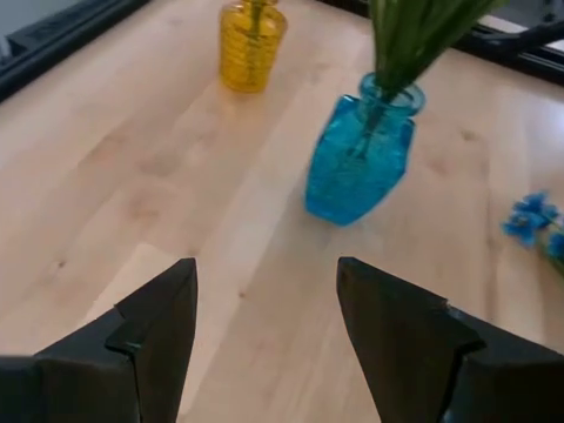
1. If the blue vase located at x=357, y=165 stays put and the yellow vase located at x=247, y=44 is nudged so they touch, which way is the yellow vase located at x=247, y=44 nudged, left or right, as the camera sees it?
right
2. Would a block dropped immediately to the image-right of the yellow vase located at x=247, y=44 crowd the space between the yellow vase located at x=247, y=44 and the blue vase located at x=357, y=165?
yes
